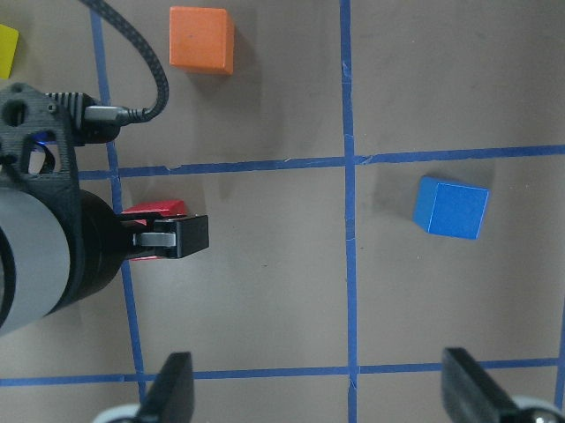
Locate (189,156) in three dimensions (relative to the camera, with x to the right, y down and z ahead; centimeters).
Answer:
(-9.8, -5.7, 42.5)

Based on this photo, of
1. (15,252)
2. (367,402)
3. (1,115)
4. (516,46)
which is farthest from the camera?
(367,402)

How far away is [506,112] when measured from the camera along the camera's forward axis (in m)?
0.410

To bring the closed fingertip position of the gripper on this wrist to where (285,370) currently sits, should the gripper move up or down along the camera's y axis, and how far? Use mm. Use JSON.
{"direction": "down", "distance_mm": 125}

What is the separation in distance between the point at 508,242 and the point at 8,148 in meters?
0.448

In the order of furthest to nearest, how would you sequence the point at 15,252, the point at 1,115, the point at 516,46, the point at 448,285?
the point at 448,285, the point at 516,46, the point at 1,115, the point at 15,252

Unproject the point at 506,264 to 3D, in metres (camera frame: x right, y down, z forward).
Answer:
(0.239, 0.057, 0.441)

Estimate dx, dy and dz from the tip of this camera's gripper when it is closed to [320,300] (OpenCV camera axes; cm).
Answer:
(2.8, 4.0, 29.4)

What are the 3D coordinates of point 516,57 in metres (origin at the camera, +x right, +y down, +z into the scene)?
(0.227, -0.151, 0.399)

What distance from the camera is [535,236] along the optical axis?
0.434m

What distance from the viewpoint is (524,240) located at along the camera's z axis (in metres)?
0.436

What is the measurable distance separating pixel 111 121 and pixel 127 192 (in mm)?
190

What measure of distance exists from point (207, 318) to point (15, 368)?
0.782ft

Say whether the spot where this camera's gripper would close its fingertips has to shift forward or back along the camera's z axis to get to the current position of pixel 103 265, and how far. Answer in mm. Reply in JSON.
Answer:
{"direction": "forward", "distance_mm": 87}

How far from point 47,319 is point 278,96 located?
359 millimetres

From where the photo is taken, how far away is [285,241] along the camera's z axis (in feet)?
1.447

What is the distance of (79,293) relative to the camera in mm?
237

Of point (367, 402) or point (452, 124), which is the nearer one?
point (452, 124)

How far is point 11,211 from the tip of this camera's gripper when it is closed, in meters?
0.150

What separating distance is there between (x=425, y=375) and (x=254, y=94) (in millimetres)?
365

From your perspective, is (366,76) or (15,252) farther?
(366,76)

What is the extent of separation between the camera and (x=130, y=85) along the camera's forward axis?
412 millimetres

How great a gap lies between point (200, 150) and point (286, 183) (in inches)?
3.74

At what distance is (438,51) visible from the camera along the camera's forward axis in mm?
400

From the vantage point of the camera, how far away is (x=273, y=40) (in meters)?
0.401

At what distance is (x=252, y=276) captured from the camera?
0.450m

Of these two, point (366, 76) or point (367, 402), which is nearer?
point (366, 76)
